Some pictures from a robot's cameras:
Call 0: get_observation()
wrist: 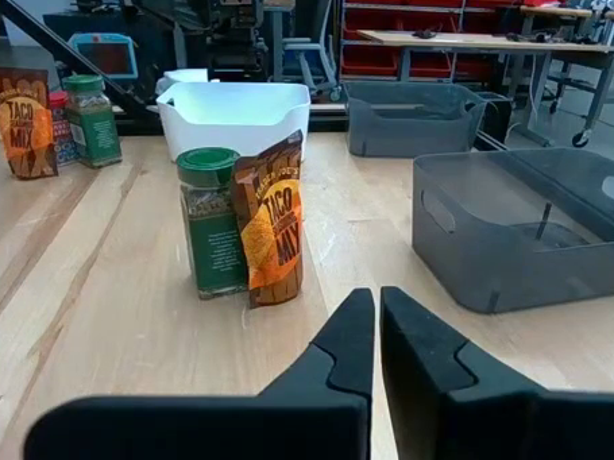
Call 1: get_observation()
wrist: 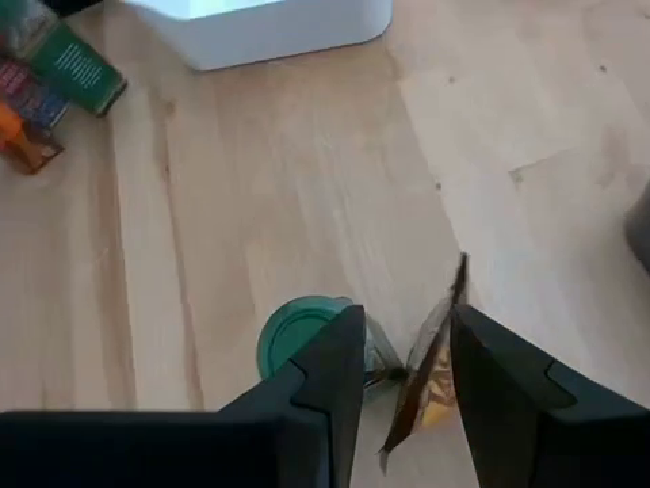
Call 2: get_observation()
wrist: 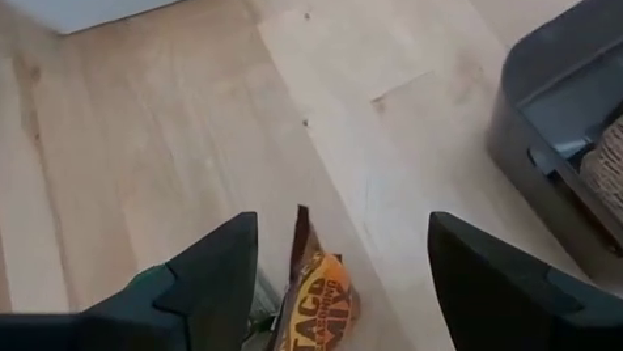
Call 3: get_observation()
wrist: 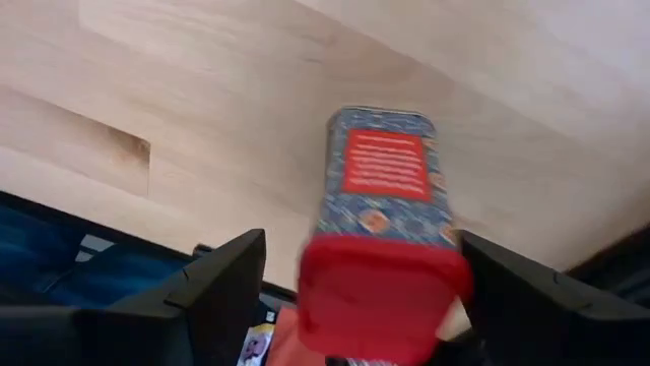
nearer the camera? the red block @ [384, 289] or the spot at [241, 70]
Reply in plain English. Looks like the red block @ [384, 289].
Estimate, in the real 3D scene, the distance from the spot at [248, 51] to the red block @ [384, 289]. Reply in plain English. Just about 10.7 cm.
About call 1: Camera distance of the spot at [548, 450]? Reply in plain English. About 5.6 cm.
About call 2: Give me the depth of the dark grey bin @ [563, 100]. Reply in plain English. Close to 24.3 cm.
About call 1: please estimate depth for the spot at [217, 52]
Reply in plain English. It's 35.3 cm away.
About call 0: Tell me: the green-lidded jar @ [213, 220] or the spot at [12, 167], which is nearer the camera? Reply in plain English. The green-lidded jar @ [213, 220] is closer to the camera.
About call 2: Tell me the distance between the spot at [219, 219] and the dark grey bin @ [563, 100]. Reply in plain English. 22.1 cm
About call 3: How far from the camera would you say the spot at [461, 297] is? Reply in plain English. The depth is 9.1 cm.
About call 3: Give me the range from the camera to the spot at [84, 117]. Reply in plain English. Roughly 17.0 cm from the viewpoint.
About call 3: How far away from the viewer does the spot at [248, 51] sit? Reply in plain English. 13.5 cm.
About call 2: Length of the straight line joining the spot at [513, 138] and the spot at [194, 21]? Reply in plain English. 24.6 cm
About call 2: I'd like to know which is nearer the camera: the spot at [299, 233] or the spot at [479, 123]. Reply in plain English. Should be the spot at [299, 233].
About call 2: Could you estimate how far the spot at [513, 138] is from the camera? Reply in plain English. Roughly 20.9 cm.
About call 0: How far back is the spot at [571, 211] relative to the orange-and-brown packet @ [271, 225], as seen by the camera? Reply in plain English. 12.7 cm.
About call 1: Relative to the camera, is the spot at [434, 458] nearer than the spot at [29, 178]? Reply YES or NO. YES
